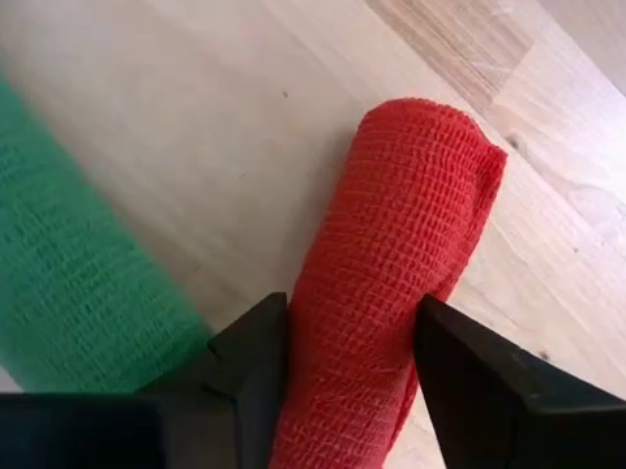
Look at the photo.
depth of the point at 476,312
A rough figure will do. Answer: Approximately 5 inches
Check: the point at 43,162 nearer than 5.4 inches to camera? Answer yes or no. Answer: Yes
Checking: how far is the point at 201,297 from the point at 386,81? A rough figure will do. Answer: Approximately 3 inches
